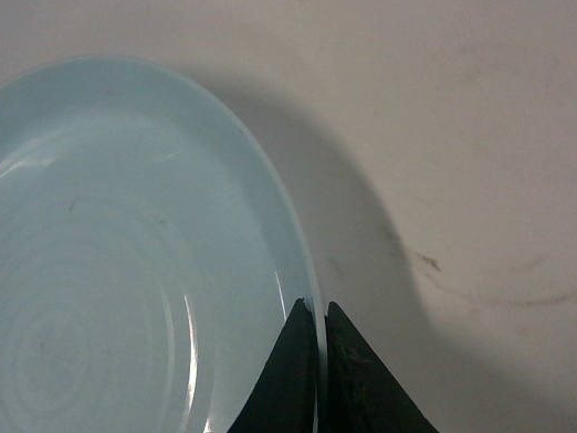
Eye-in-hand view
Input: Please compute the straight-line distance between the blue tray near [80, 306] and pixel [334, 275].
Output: Best guess: 76 millimeters.
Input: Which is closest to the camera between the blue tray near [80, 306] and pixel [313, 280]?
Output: Should be pixel [313, 280].
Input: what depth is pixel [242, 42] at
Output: That's 160 millimeters.
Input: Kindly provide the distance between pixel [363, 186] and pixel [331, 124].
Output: Looks like 23 millimeters.
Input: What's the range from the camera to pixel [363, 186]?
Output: That's 127 millimeters.
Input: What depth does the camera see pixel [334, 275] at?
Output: The camera is 124 millimeters from pixel [334, 275].
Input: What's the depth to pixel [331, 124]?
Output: Somewhere near 136 millimeters.
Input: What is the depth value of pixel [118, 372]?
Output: Roughly 121 millimeters.
